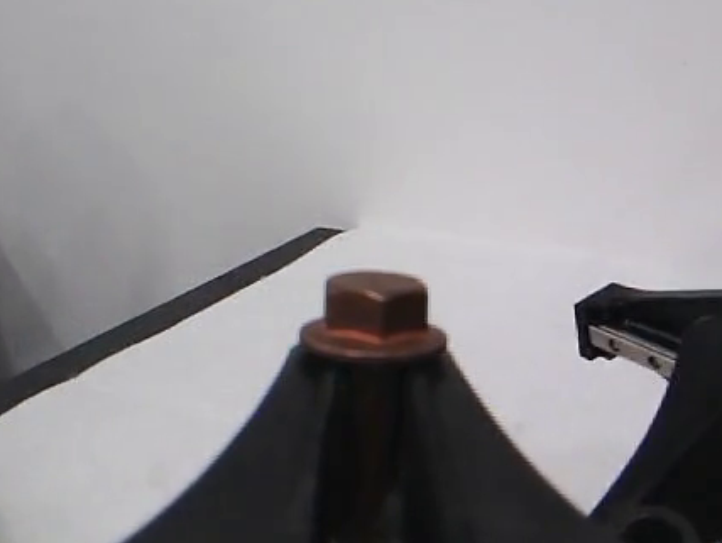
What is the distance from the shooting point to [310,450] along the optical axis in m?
0.090

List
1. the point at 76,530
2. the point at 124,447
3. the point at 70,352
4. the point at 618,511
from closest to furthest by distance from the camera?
the point at 618,511
the point at 76,530
the point at 124,447
the point at 70,352

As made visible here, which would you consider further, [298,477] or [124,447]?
[124,447]

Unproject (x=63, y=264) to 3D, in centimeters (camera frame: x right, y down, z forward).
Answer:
(-46.3, -1.2, 130.8)

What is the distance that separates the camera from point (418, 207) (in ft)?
2.995

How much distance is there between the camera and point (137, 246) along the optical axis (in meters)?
1.193

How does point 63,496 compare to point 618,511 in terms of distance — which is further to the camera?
point 63,496

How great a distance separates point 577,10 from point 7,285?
1.076 metres

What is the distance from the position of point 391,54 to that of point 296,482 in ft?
2.673

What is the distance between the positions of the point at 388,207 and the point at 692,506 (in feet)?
2.475

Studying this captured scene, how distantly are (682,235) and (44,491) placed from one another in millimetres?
564

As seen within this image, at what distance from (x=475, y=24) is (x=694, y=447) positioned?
0.666 m

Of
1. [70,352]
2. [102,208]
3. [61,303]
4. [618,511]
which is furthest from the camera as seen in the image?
[61,303]

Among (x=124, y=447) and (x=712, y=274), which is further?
(x=712, y=274)

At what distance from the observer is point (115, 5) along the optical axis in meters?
1.042

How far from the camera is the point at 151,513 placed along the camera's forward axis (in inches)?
19.50

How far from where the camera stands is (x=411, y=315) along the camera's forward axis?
4.60 inches

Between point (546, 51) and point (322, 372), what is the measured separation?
0.719 metres

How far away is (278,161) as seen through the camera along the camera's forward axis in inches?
39.23

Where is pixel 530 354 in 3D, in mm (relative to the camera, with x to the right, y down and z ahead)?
(125, 61, 628)

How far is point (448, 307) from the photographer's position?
72.1 cm

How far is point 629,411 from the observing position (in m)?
0.542

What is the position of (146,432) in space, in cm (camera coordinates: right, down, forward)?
(-14.5, 10.7, 57.9)
